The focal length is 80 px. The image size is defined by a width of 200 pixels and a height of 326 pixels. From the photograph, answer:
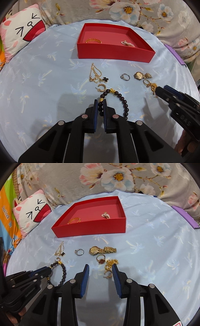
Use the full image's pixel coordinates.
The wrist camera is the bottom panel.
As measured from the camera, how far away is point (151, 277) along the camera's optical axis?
0.118 m

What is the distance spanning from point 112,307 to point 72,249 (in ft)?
0.574

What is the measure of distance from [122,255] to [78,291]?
12.7cm

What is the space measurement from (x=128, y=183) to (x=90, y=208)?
12.88 inches

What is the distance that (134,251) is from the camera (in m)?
0.168

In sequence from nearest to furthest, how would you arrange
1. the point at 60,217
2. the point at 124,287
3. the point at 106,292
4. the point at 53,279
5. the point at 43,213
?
the point at 124,287, the point at 106,292, the point at 53,279, the point at 60,217, the point at 43,213

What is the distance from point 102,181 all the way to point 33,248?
565mm

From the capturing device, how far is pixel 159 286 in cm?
10.3

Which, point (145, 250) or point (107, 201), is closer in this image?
point (145, 250)

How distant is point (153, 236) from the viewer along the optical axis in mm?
186

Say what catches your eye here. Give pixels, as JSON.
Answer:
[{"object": "red-stone ring", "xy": [100, 259]}, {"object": "gold hoop", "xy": [108, 274]}]

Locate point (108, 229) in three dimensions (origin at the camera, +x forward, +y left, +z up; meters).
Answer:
(0.210, -0.023, 0.049)

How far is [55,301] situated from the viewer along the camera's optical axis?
0.167ft

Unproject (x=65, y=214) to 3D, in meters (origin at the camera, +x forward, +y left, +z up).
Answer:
(0.298, 0.157, 0.146)

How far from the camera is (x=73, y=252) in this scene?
19.8cm

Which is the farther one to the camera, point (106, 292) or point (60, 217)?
point (60, 217)

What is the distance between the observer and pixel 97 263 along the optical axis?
0.547ft

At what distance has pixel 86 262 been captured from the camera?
172 millimetres
